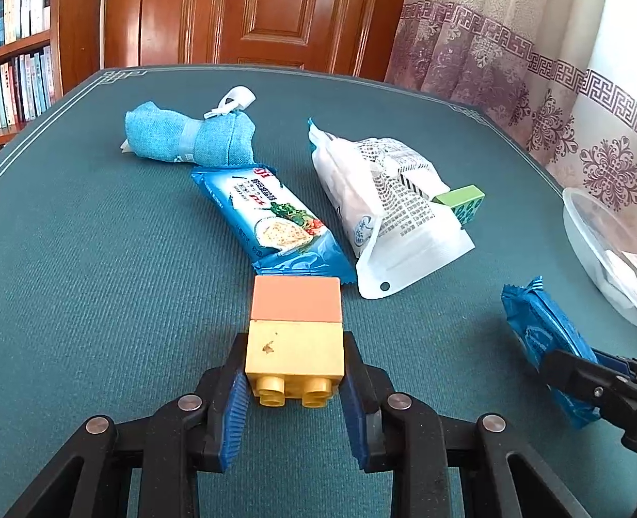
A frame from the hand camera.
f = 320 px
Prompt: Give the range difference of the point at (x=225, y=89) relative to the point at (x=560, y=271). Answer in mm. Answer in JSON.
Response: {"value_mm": 125}

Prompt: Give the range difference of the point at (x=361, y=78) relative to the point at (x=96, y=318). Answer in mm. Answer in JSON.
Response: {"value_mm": 382}

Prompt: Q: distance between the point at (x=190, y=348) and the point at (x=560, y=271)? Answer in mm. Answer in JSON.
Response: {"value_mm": 307}

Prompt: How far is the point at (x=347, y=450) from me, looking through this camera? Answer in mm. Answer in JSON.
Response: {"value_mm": 115}

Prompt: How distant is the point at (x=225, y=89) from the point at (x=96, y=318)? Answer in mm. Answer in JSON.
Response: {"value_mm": 345}

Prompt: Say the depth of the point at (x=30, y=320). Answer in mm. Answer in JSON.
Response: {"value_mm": 112}

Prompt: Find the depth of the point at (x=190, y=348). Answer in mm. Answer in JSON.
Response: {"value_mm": 131}

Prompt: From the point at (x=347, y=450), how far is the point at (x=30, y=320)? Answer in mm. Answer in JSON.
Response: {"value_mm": 169}

